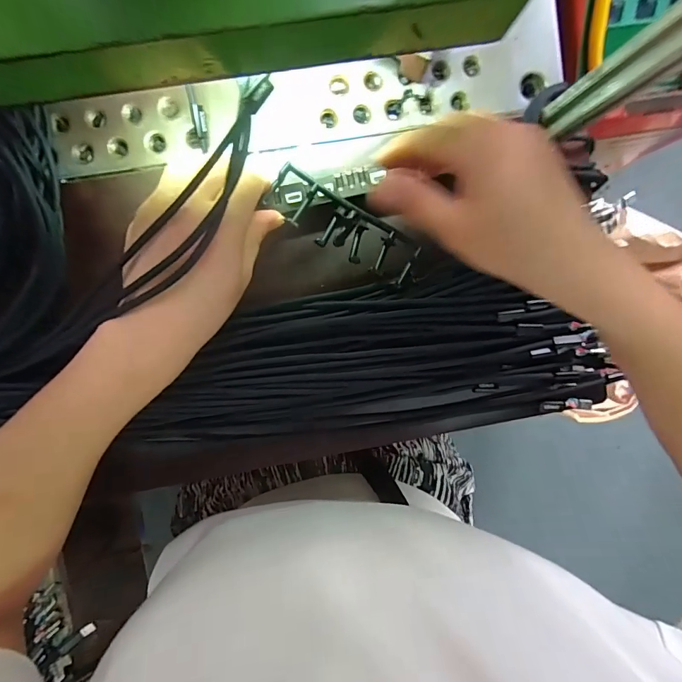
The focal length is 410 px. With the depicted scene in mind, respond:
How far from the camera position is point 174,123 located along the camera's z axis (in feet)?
0.960

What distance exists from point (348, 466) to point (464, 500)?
172 mm

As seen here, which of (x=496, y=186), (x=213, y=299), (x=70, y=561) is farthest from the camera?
(x=70, y=561)

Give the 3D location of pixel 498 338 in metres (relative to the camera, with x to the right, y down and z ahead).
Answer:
(0.114, -0.001, 0.302)

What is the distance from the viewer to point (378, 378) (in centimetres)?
31.1

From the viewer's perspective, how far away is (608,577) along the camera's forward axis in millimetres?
1127

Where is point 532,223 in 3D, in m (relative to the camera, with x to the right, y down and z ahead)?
(0.096, -0.059, 0.212)

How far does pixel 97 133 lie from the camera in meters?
0.288

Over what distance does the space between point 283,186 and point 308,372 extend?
0.432ft

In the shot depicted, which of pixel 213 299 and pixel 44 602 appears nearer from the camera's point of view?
pixel 213 299

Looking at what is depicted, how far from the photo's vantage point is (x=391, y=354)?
0.998 feet

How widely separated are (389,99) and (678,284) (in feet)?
2.162

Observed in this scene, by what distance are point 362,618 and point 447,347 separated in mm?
181

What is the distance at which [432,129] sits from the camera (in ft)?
0.740

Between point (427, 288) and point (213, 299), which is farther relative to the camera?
point (427, 288)

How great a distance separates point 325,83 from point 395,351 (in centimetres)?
19.9

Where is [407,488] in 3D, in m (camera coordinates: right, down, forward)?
(0.069, 0.156, 0.428)

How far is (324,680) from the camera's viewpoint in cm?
17.6

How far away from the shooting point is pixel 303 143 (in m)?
0.302

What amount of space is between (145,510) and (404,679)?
26.70 inches

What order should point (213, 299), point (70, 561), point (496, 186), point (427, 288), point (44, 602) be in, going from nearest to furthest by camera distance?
point (496, 186)
point (213, 299)
point (427, 288)
point (44, 602)
point (70, 561)

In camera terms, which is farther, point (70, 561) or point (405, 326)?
point (70, 561)

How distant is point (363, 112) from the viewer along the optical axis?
305 millimetres
